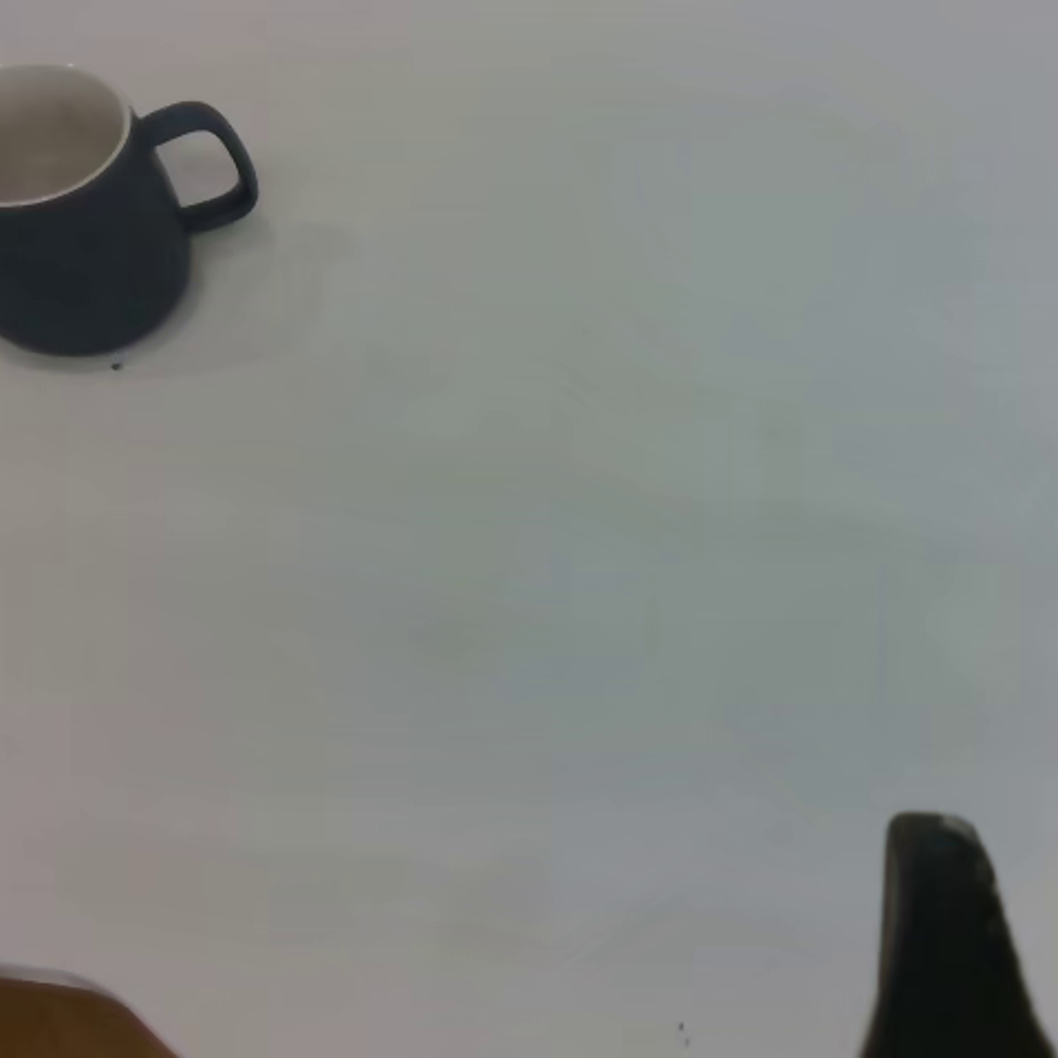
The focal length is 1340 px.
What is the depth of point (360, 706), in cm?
49.2
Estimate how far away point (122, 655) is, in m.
0.49
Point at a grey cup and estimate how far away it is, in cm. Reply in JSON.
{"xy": [76, 208], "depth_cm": 48.7}
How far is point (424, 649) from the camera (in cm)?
50.5
